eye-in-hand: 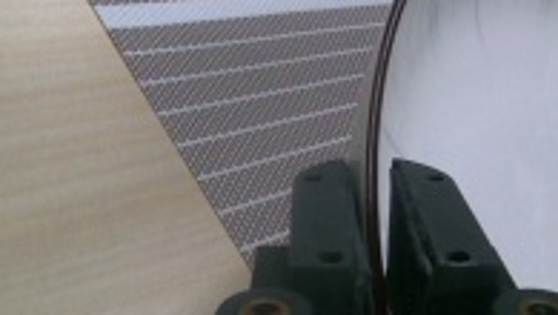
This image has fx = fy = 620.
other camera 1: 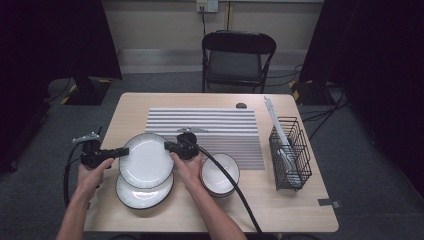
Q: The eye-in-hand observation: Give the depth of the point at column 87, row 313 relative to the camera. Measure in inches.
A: About 5.9 in
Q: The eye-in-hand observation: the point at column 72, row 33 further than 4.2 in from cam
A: Yes
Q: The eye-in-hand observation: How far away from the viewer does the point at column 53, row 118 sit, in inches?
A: About 7.1 in
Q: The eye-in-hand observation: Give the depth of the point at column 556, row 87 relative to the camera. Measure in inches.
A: About 6.9 in
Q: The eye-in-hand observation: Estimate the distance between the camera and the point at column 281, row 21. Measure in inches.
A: About 9.9 in
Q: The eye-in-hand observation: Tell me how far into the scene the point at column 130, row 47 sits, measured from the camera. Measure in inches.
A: About 8.2 in
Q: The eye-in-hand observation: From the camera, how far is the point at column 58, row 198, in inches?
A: About 6.5 in
